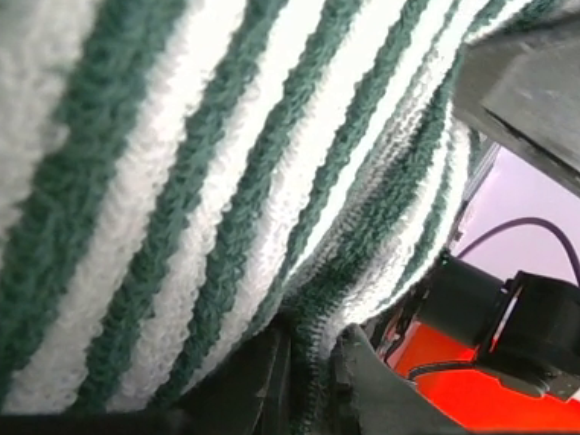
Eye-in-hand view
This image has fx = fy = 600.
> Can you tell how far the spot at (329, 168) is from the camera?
About 10.9cm
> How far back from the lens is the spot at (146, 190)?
About 7.9cm
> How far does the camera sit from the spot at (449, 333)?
About 46.8cm
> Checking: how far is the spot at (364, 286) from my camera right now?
About 13.0cm
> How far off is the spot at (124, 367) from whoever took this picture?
About 9.0cm
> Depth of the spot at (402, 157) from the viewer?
About 13.1cm
